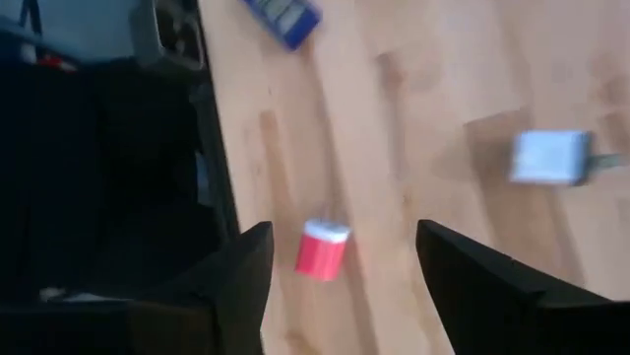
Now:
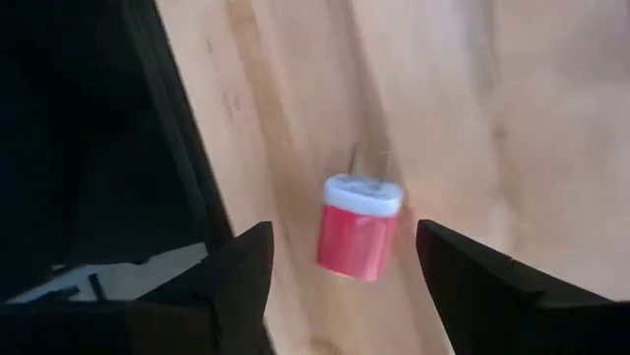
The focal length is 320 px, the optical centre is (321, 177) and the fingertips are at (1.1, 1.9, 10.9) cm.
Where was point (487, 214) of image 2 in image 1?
[398, 251]
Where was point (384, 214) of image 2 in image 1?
[339, 241]
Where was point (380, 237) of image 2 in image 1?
[336, 254]
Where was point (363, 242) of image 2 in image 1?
[325, 257]
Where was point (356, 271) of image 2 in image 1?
[320, 275]
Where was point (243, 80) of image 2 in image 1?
[264, 158]
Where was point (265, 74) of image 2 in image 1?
[278, 156]
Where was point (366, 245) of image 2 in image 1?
[327, 258]
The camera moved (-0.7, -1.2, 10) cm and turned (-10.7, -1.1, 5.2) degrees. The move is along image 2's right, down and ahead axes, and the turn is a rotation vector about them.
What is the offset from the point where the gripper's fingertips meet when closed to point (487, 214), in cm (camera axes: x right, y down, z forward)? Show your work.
In image 1: (398, 251)
Lens distortion: small
Without the rotation = (398, 251) rotated by (10.7, 1.1, -5.2) degrees = (406, 183)
Parallax in x = 406 - 487 = -81 px
Pixels from centre = 406 - 321 = 85 px
Depth = (focal length * move right - pixels from centre * move ahead) / parallax = (320 * (-0.7) - 85 * 10) / (-81) = (-224 - 850) / (-81) = -1074 / (-81) = 13.3 cm
Right of the camera = (x - centre x) * depth / focal length = (487 - 321) * 13.3 / 320 = 6.9 cm
Down from the camera = (y - centre y) * depth / focal length = (214 - 177) * 13.3 / 320 = 1.5 cm
From the fingertips = (right, down, depth) - fingertips = (6.9, 1.5, 13.3) - (1.1, 1.9, 10.9) = (5.8, -0.4, 2.4) cm
Is that point where the fingertips would close? no
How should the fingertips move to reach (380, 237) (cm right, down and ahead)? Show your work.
In image 1: (336, 254)
Lens distortion: small
Without the rotation = (336, 254) rotated by (10.7, 1.1, -5.2) degrees = (346, 191)
Parallax in y = 191 - 237 = -46 px
Pixels from centre = 191 - 177 = 14 px
Depth = (focal length * move down - pixels from centre * move ahead) / parallax = (320 * (-1.2) - 14 * 10) / (-46) = (-384 - 140) / (-46) = -524 / (-46) = 11.4 cm
Right of the camera = (x - centre x) * depth / focal length = (380 - 321) * 11.4 / 320 = 2.1 cm
Down from the camera = (y - centre y) * depth / focal length = (237 - 177) * 11.4 / 320 = 2.1 cm
From the fingertips = (right, down, depth) - fingertips = (2.1, 2.1, 11.4) - (1.1, 1.9, 10.9) = (1.0, 0.2, 0.5) cm
Is that point where the fingertips would close? yes
